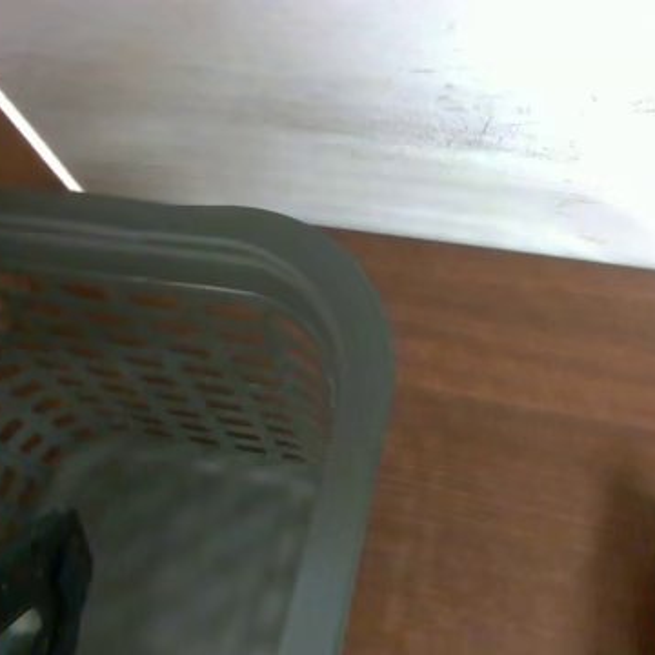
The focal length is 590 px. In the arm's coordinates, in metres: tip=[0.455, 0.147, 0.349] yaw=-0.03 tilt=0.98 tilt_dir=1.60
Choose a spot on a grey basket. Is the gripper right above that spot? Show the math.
Grey basket: pixel (30, 321)
Where the gripper would land: (421, 634)
Error right in the image ≈ -0.199 m
Error up in the image ≈ 0.139 m
Image right, in the arm's axes = (cos(yaw), sin(yaw)) = (cos(-0.03), sin(-0.03)) = (1.000, -0.030)
Image up, in the arm's axes = (-sin(yaw), cos(yaw)) = (0.030, 1.000)
Move = error right * image right + error up * image up = -0.199 * (1.000, -0.030) + 0.139 * (0.030, 1.000) = (-0.195, 0.145) m
Target = tip + move = (0.455, 0.147) + (-0.195, 0.145) = (0.260, 0.292) m
Distance to move = sqrt((-0.195)^2 + 0.145^2) = 0.243 m
Lined up (within 0.02 m)? 0.243 >= 0.02, so no
